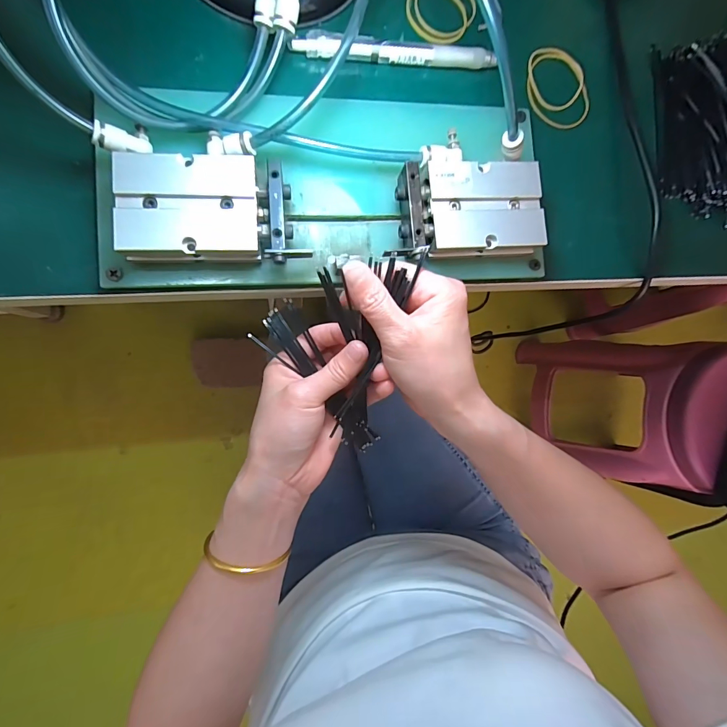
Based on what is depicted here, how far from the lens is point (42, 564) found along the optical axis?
0.837m

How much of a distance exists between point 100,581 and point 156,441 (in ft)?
1.106

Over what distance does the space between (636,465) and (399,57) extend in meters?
0.786

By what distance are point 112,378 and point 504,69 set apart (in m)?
1.011

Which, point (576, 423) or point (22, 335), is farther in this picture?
point (576, 423)

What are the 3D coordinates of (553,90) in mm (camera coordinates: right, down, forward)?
(141, -203, 275)

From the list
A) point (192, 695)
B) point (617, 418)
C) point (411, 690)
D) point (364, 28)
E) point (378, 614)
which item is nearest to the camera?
point (411, 690)

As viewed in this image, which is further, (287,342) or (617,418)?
(617,418)

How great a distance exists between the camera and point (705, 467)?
0.613 metres

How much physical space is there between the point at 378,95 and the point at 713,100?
253mm

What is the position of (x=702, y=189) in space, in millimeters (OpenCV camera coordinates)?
(258, -132, 281)

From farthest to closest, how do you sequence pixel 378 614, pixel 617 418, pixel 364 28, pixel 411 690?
pixel 617 418 → pixel 378 614 → pixel 364 28 → pixel 411 690

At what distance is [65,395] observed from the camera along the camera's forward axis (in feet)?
2.983

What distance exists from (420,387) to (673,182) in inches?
10.59

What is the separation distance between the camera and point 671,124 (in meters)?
0.285

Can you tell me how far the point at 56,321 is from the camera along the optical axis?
88.4 centimetres

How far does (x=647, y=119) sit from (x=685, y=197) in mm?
69

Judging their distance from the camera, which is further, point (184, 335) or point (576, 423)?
point (576, 423)

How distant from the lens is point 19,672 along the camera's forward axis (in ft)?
2.744

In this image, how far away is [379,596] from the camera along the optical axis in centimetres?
32.6

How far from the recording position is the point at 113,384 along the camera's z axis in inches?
35.73

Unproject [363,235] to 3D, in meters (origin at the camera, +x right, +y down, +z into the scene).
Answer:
(0.000, -0.082, 0.237)

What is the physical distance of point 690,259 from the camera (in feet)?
0.954
